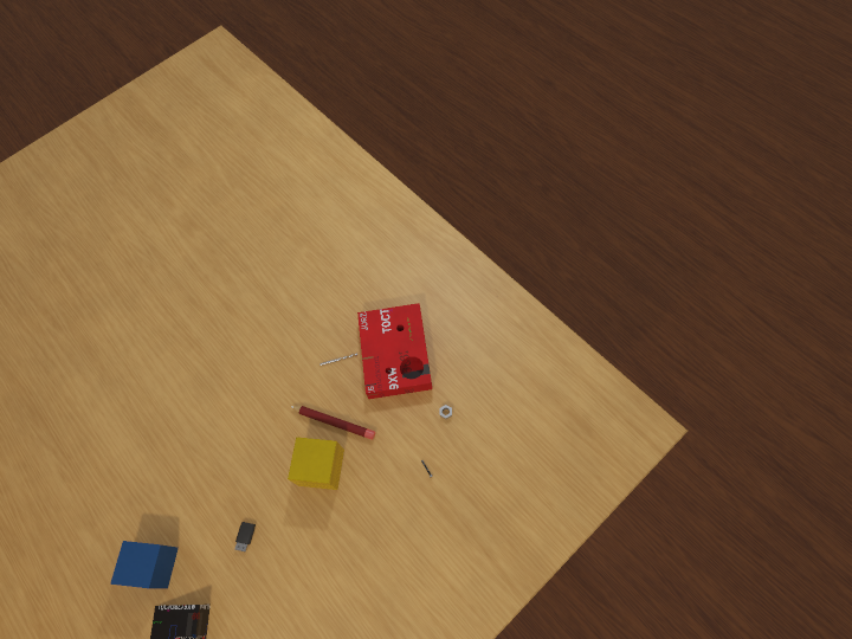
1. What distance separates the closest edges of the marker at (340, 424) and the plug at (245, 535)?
14.8 cm.
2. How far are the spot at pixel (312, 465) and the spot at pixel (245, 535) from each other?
12.6 cm.
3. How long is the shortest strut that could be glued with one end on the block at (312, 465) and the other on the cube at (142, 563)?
16.4 cm.
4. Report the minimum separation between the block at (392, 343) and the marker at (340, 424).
3.9 cm.
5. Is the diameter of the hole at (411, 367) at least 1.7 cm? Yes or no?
Yes.
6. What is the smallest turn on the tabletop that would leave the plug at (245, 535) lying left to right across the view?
79 deg.
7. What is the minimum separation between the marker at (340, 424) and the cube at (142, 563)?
21.9 cm.
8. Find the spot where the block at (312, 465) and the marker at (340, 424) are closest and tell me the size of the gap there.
2.3 cm.
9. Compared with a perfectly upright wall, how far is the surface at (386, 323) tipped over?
90 deg.
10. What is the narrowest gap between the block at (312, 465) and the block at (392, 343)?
7.5 cm.
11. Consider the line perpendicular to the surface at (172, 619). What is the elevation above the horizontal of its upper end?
65 deg.
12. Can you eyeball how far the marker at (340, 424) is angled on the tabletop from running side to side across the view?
20 deg.
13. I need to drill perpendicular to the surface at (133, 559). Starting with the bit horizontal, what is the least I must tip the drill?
90 deg.
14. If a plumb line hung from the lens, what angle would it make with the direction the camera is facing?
25 deg.
